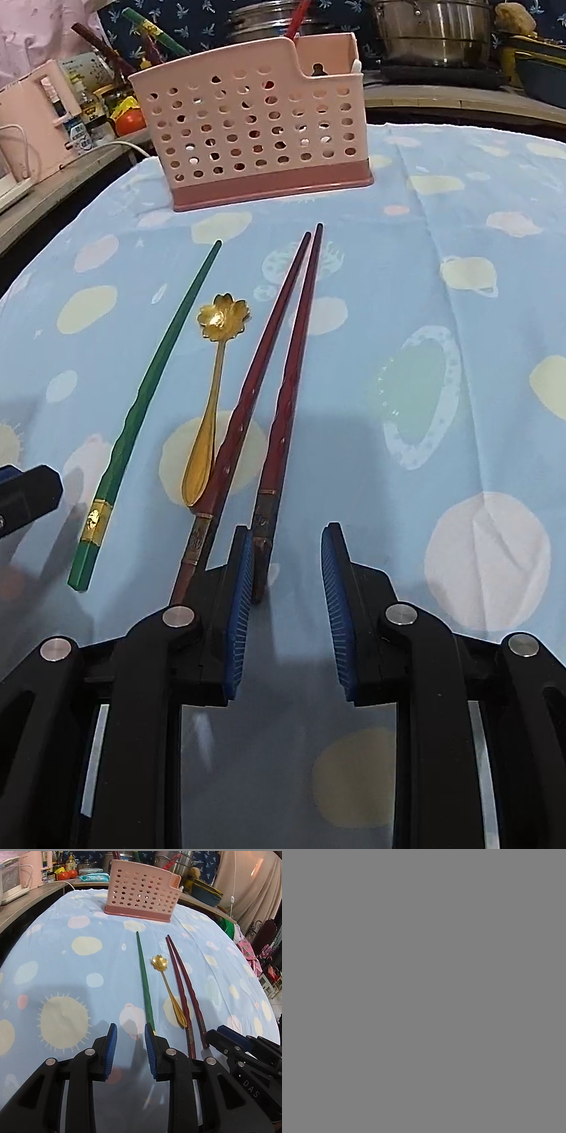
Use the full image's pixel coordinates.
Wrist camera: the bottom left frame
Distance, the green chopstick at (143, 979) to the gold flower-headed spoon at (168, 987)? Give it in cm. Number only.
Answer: 4
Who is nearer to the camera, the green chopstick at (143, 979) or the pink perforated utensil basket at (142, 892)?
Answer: green chopstick
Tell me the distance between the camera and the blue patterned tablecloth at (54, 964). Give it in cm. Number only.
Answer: 17
